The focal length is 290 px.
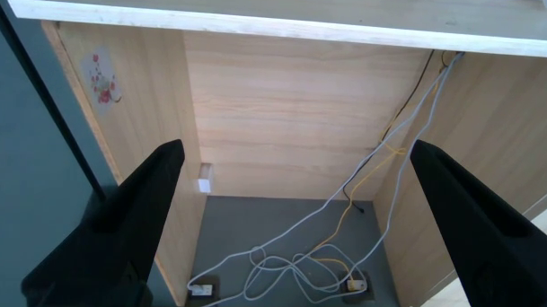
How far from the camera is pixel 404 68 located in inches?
36.05

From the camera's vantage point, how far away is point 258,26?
0.270 meters

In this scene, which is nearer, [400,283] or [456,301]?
[456,301]

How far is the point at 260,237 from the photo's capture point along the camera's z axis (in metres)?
1.239

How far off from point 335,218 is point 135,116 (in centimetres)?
98.4

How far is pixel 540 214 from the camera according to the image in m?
0.602

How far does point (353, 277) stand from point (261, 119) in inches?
27.92

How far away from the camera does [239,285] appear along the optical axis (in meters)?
1.111

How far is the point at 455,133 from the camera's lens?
0.843 metres

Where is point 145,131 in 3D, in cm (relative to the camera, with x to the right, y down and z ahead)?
(-26.5, -4.5, 62.5)

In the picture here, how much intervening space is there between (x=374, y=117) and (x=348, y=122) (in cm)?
9.1

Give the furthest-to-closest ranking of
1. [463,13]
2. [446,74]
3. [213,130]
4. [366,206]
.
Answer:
[366,206] → [213,130] → [446,74] → [463,13]

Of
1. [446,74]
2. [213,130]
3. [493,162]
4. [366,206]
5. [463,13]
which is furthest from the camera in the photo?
[366,206]

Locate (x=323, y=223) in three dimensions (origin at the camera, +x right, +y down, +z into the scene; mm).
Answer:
(222, 308, 1294)

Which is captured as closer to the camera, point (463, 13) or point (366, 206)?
point (463, 13)

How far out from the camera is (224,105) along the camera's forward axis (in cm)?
100.2

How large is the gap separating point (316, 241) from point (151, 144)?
0.832 m

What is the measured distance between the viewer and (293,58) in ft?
2.917

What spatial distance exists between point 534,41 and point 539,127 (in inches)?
17.72

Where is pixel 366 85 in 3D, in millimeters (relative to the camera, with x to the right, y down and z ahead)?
(298, -216, 958)

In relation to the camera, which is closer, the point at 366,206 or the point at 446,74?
the point at 446,74

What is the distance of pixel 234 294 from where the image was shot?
42.87 inches

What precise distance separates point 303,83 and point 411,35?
68.2cm
